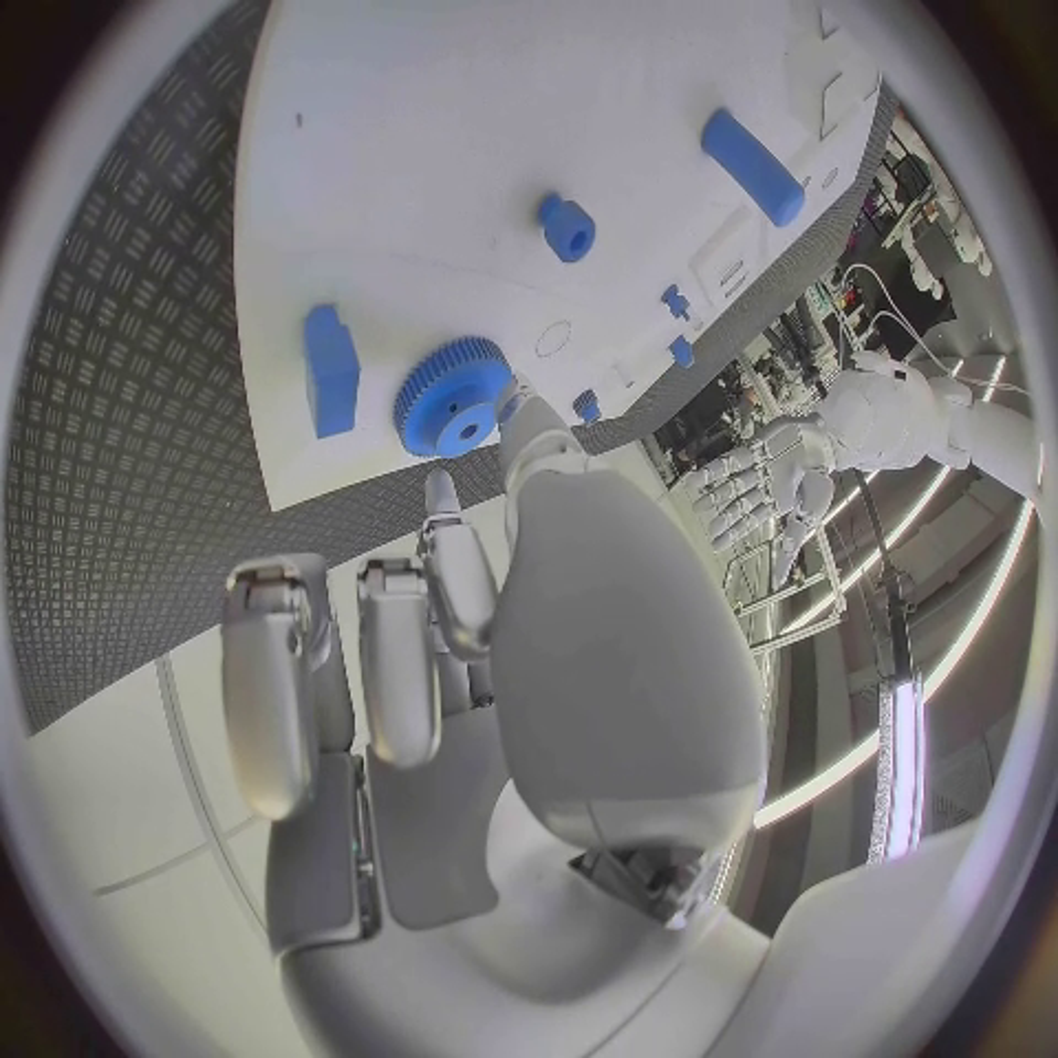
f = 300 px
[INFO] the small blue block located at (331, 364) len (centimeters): 3.3
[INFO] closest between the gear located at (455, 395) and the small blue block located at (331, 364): small blue block
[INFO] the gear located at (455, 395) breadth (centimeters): 5.5
